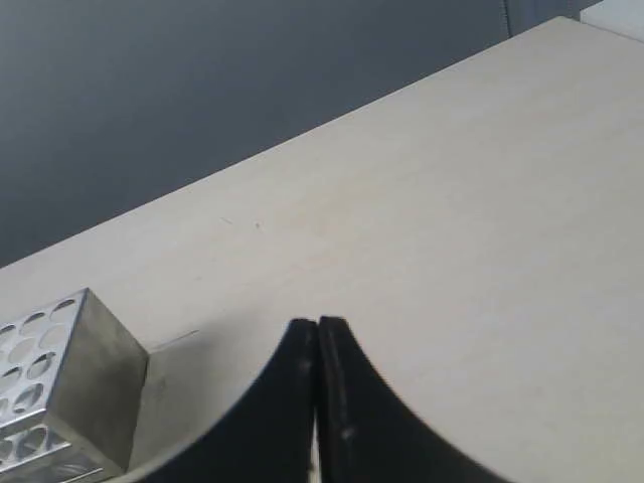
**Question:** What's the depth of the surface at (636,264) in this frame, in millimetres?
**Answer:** 315 mm

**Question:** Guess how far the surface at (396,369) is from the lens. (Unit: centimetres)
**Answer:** 32.1 cm

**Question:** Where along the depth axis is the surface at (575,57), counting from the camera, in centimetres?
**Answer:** 54.5 cm

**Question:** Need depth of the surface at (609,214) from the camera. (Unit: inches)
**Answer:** 13.9 in

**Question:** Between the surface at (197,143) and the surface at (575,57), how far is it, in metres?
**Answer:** 0.655 m

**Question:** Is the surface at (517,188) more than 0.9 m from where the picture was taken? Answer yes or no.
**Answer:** no

